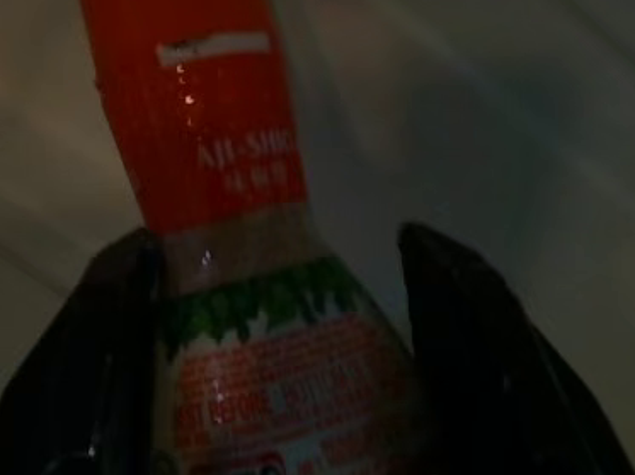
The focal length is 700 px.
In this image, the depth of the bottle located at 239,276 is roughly 0.087 meters.
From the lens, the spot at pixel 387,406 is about 0.086 meters away.
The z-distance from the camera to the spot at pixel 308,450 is 0.079 meters.
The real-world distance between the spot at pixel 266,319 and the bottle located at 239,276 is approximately 0.007 meters.
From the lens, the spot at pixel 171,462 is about 0.082 meters away.
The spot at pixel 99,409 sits 0.068 meters from the camera.
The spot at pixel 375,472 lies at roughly 0.082 meters from the camera.
